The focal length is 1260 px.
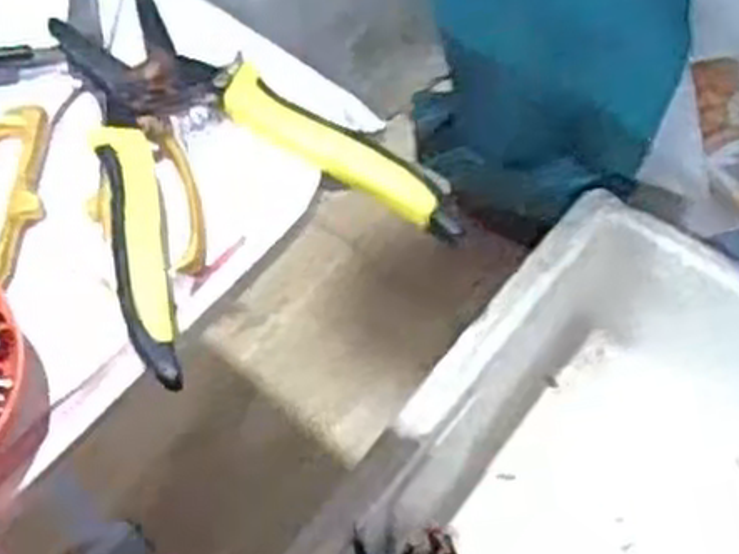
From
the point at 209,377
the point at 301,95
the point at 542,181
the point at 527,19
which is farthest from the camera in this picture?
the point at 209,377

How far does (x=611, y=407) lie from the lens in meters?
0.95

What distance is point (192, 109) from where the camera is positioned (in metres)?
0.46

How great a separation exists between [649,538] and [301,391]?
0.883 feet

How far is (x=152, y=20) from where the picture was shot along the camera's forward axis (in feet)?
1.57

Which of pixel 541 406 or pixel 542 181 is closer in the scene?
pixel 542 181

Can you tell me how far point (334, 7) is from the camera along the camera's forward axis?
0.94 metres

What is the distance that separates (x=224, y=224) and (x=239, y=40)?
0.268 feet

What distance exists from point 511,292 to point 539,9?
181 mm

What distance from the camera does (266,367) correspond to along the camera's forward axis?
3.158 feet

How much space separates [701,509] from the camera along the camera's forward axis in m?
0.91

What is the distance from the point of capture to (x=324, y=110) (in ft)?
1.54

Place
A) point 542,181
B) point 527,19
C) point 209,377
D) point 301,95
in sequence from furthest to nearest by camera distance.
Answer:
1. point 209,377
2. point 542,181
3. point 527,19
4. point 301,95

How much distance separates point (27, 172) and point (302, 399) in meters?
0.53

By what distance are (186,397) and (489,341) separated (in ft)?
0.82

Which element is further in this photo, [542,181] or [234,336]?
[234,336]

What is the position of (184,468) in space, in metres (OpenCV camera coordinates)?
(-0.135, 0.140, 0.912)

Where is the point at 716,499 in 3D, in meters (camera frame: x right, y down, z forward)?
(0.241, 0.156, 0.911)

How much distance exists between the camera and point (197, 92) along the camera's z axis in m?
0.46

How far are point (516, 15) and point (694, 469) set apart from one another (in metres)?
0.36

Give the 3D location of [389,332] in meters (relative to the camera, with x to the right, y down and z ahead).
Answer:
(0.015, 0.043, 0.975)

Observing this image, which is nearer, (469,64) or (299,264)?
(469,64)

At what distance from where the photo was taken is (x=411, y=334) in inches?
38.29
